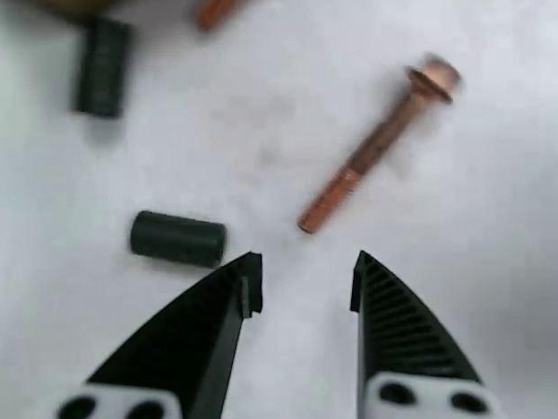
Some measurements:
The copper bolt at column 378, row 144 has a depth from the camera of 0.151 m.
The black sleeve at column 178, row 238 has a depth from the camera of 0.156 m.
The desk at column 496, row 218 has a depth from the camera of 0.152 m.
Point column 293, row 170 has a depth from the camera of 0.162 m.
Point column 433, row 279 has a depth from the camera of 0.159 m.
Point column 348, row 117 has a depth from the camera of 0.156 m.
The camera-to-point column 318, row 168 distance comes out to 0.160 m.
